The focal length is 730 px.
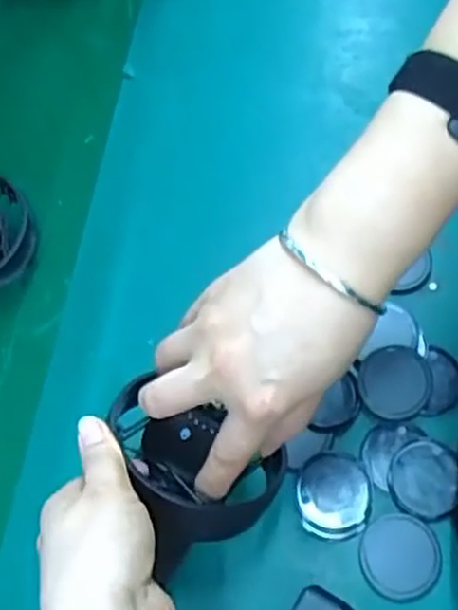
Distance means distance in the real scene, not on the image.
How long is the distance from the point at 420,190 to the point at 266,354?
0.098 meters

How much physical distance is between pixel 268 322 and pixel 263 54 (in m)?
0.415

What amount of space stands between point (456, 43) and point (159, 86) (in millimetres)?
396

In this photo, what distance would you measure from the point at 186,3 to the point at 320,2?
0.415 ft

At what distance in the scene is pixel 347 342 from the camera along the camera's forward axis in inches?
12.75

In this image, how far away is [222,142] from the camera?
677mm

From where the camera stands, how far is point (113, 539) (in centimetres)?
31.2

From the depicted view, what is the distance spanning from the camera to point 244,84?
2.180ft

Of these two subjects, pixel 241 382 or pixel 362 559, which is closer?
pixel 241 382

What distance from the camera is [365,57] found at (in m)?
0.659

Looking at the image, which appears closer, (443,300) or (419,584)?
(419,584)

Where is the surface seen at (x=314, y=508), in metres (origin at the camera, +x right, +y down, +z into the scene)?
(0.056, 0.132, 0.486)

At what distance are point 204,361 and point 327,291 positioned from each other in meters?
0.065

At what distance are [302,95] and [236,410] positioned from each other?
1.331 ft

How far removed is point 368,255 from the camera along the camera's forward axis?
31.6 cm

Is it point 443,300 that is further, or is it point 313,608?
point 443,300

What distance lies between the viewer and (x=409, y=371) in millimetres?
515

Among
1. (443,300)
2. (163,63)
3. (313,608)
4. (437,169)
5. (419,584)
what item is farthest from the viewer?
(163,63)

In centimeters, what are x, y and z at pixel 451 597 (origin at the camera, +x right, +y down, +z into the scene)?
(14.2, 18.4, 46.8)

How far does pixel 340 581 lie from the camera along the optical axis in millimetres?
482

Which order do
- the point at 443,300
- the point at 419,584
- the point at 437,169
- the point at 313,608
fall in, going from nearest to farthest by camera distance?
the point at 313,608 → the point at 437,169 → the point at 419,584 → the point at 443,300

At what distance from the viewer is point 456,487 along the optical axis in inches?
19.08

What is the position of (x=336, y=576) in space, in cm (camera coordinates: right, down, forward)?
(7.0, 17.5, 48.3)
